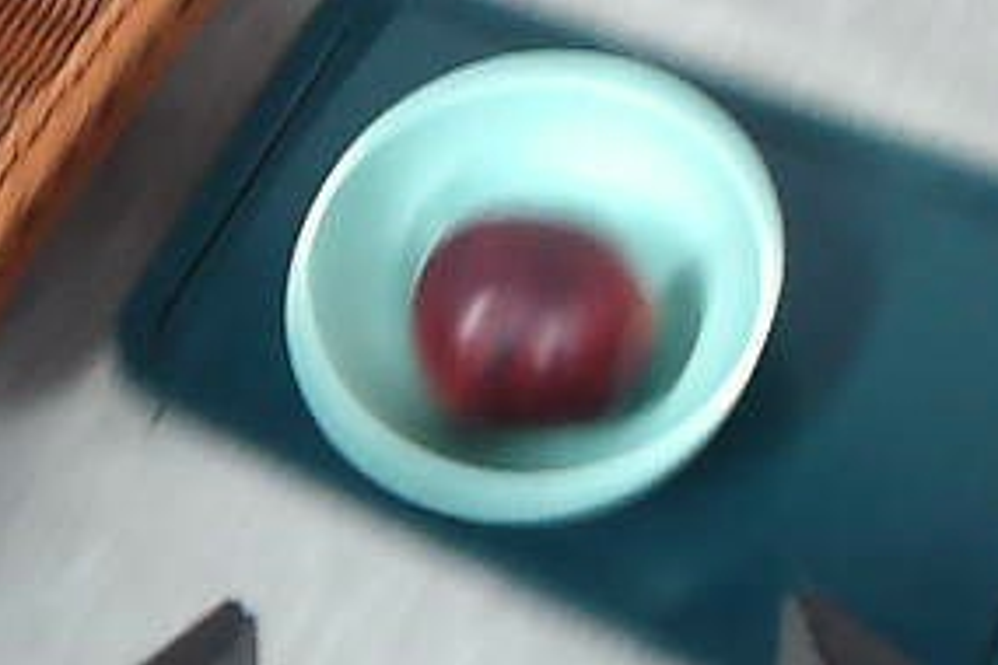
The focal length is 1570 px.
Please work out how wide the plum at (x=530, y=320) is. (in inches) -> That'd be about 2.3 in.
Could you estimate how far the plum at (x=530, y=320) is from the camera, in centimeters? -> Roughly 37.7 cm.
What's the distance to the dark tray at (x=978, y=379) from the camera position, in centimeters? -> The camera is 41.2 cm from the dark tray at (x=978, y=379).
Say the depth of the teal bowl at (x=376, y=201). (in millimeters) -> I'd estimate 413 mm.
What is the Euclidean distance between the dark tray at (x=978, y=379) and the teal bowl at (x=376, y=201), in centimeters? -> About 16.4 cm apart.
